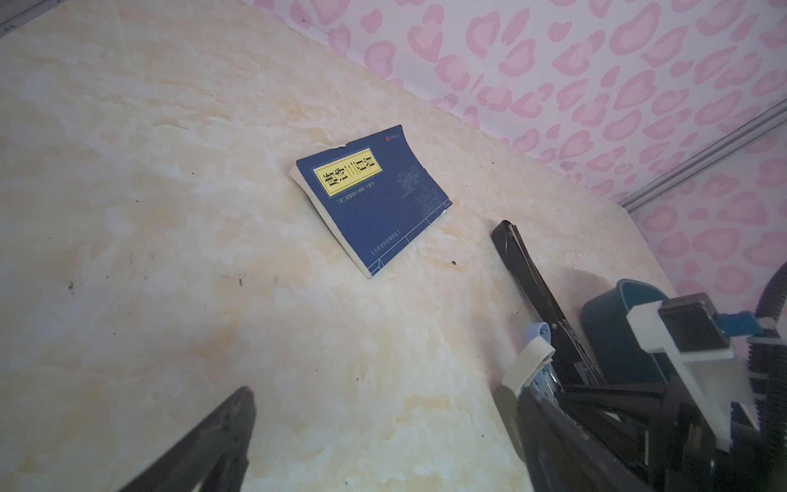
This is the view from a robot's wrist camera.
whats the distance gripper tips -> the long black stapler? 33.2 cm
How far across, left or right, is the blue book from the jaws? 1.1 cm to the left
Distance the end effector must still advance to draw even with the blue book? 24.1 cm
